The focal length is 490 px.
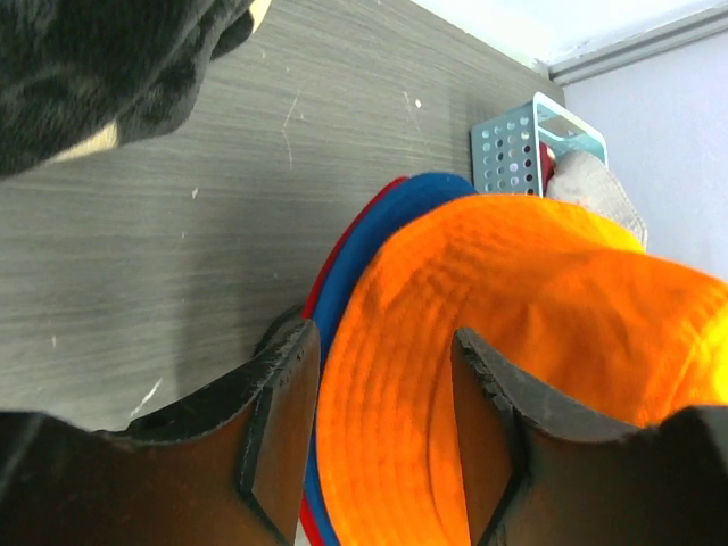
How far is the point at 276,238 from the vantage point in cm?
34.7

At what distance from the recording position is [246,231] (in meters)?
0.33

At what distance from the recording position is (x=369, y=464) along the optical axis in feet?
0.70

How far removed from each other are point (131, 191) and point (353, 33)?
0.24m

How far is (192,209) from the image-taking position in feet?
1.00

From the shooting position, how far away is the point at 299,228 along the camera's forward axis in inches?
14.25

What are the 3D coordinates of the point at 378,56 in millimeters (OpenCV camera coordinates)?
(13, -195, 441)

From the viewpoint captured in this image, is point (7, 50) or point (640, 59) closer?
point (7, 50)

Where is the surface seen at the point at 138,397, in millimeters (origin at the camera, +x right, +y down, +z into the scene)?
(-122, 68, 272)

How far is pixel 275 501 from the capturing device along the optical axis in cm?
9.2

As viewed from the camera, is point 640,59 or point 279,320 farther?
point 640,59

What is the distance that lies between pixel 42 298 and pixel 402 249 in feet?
0.58

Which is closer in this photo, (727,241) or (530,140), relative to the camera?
(530,140)

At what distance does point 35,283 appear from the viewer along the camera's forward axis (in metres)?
0.24

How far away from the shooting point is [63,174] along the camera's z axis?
10.05 inches

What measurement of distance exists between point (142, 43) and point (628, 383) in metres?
0.17

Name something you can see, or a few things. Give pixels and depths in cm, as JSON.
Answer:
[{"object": "grey hat", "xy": [597, 193], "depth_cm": 56.5}, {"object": "orange brim", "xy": [408, 375], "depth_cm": 21.6}]

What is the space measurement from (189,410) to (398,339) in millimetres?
146
